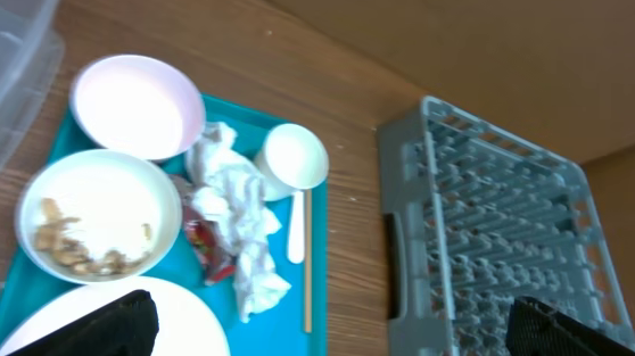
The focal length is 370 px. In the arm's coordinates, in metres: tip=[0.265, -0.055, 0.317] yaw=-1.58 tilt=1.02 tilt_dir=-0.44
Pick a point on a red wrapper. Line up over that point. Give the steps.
Red wrapper: pixel (205, 241)
Spot straight below the gripper: (133, 335)
Gap right in the image ≈ 0.047 m
Gap up in the image ≈ 0.091 m
Image right, in the arm's axes = (cos(yaw), sin(yaw)) = (cos(-1.58), sin(-1.58)) = (-0.009, -1.000)
Image up, in the arm's axes = (-sin(yaw), cos(yaw)) = (1.000, -0.009)
Move = gap right × image right + gap up × image up = 0.047 × (-0.009, -1.000) + 0.091 × (1.000, -0.009) = (0.091, -0.048) m
New position = tip + move = (0.265, -0.055) + (0.091, -0.048) = (0.356, -0.103) m
Distance to move = √(0.091² + (-0.048)²) = 0.103 m
Lined up before moving (within 0.02 m)? 0.103 ≥ 0.02, so no
